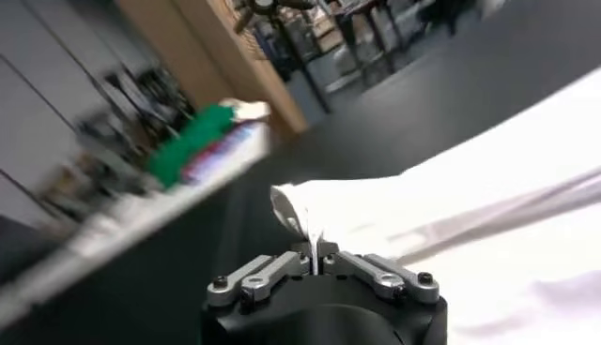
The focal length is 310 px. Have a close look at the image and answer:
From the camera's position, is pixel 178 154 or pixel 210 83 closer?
pixel 178 154

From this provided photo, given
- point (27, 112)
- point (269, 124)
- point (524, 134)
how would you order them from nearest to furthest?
point (524, 134), point (269, 124), point (27, 112)

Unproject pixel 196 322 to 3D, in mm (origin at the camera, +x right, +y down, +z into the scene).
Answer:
(-111, 159, 327)

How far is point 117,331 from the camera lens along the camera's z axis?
40.7 cm

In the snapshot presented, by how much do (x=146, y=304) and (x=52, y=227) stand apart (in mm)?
3005

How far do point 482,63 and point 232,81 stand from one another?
1116mm

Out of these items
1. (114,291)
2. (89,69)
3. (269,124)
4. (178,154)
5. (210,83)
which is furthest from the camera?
(89,69)

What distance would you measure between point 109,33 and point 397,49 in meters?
4.415

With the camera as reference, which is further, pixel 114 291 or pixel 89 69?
pixel 89 69

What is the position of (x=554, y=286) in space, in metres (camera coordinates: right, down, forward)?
(0.146, 0.065, 0.177)

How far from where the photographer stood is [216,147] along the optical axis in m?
0.821

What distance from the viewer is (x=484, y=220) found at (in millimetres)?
236

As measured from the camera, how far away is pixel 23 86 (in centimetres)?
373.9

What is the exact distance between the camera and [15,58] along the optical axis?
12.449 feet

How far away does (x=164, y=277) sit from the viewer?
17.63 inches

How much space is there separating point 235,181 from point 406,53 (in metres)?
3.216

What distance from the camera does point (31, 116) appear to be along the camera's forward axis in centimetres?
364.8

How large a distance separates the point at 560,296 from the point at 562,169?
0.338ft

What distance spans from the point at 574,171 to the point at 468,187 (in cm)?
7.0

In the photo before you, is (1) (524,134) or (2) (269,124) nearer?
(1) (524,134)

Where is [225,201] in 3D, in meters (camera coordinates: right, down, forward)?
(-0.133, 0.048, 0.547)

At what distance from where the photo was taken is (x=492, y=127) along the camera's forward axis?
1.018 feet

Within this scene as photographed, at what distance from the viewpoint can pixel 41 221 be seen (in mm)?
3125
